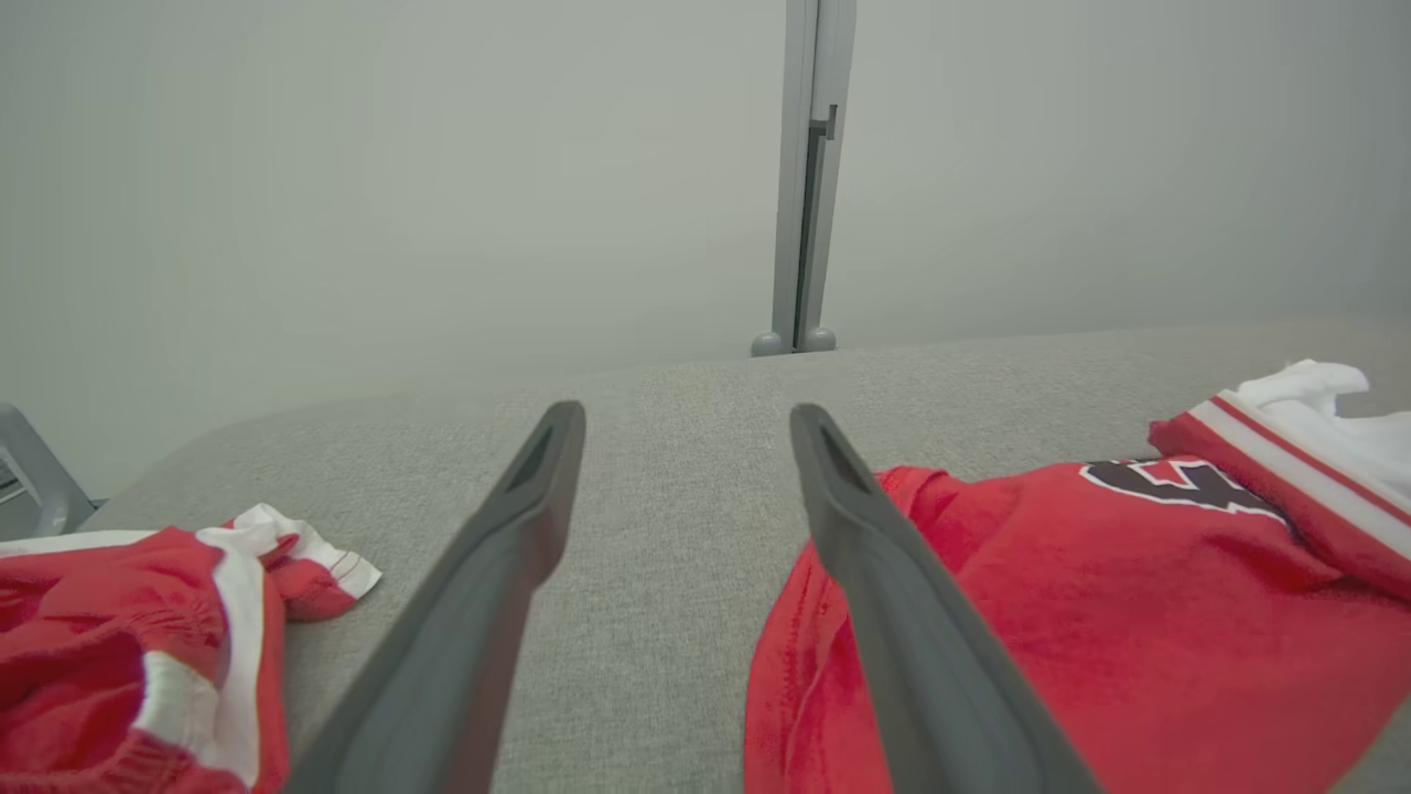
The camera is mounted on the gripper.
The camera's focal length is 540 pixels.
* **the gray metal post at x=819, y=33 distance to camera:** 52.1 centimetres
